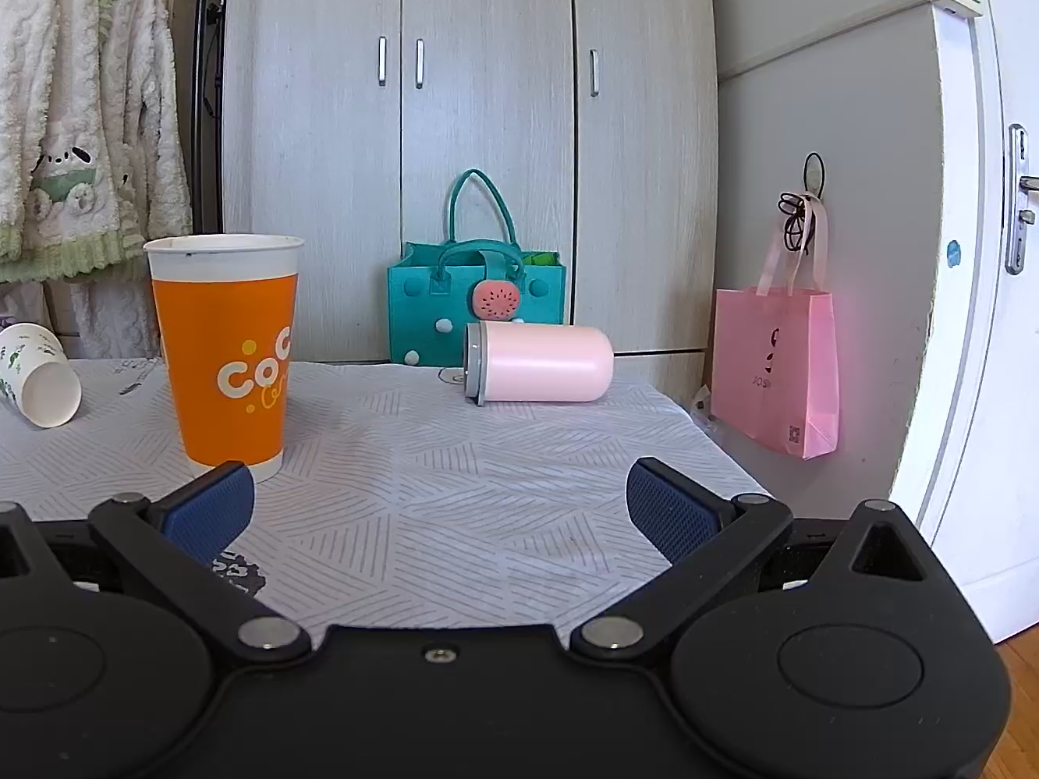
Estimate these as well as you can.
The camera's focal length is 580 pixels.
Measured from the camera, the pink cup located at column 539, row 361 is 17.0 in away.
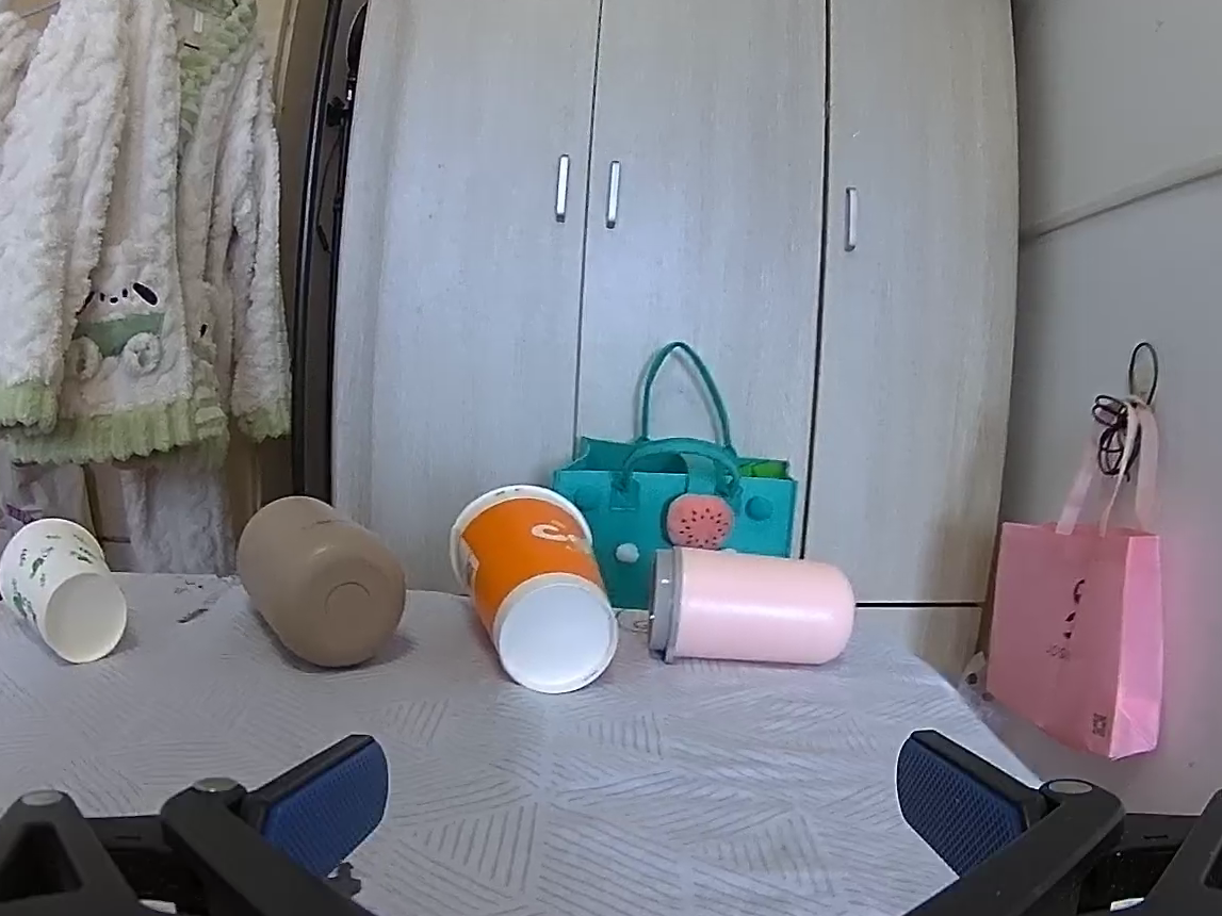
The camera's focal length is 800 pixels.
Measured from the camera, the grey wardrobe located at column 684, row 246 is 42.1 in away.
